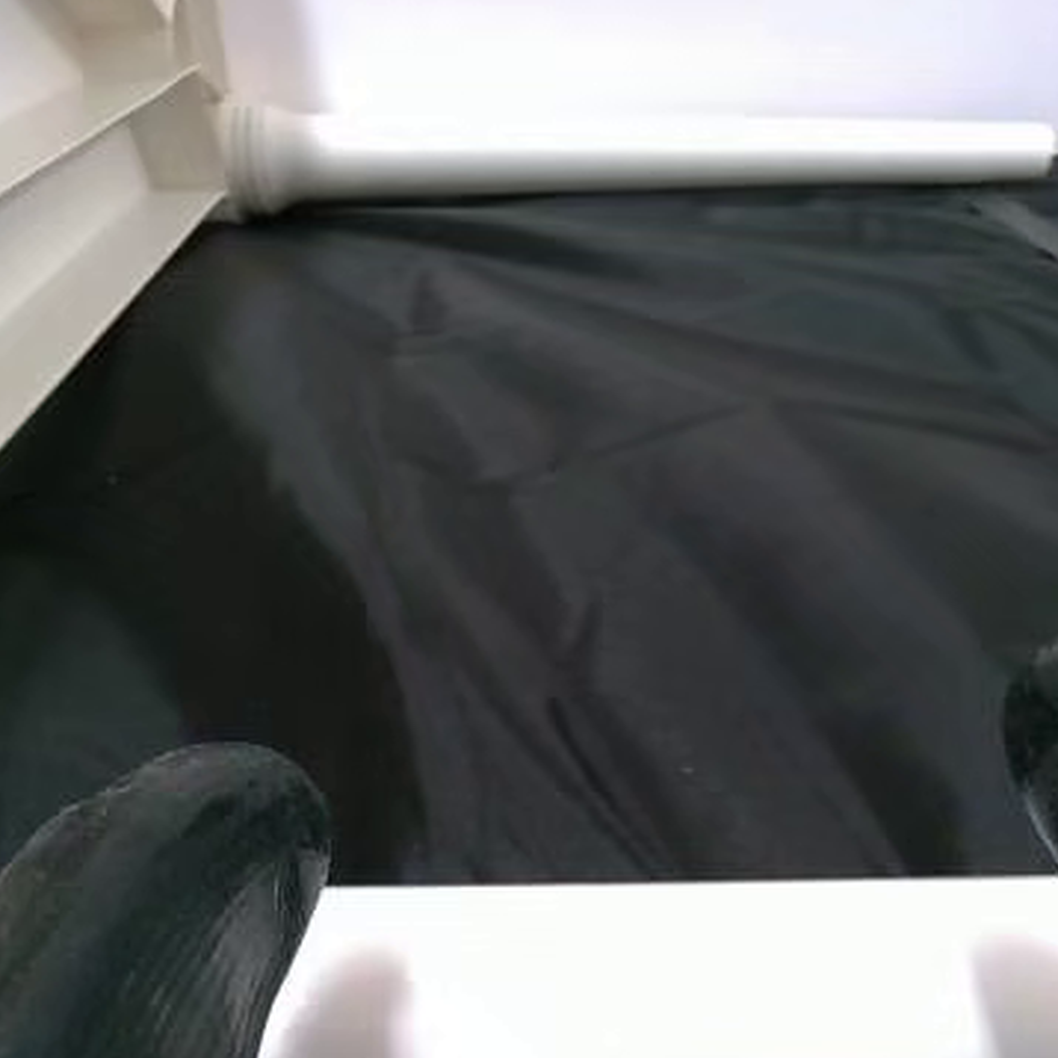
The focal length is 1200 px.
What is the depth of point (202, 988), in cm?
7.6
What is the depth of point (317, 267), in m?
0.494
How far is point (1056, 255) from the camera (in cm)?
51.4
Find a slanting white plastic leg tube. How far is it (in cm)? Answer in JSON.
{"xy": [291, 161], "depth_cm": 53.1}
